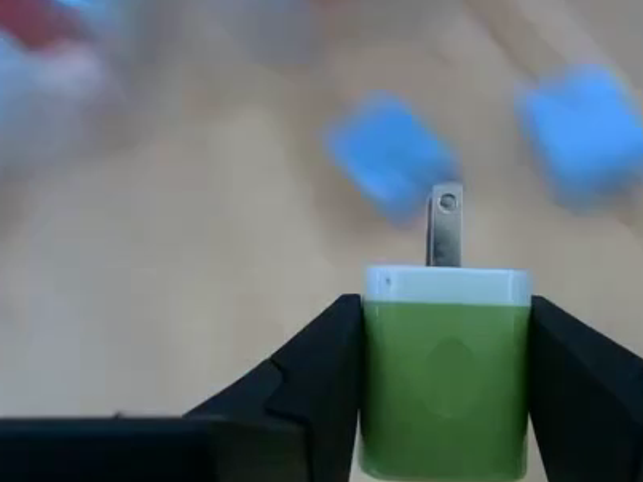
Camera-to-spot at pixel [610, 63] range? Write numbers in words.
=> Twenty-six centimetres.
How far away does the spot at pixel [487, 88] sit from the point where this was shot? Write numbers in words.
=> Twenty-nine centimetres.
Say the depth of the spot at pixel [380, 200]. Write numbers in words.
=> Twenty-five centimetres.
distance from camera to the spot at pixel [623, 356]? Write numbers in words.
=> Seven centimetres.
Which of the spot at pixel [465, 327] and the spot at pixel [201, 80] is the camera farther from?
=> The spot at pixel [201, 80].
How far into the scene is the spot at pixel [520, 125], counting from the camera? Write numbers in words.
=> Twenty-seven centimetres.
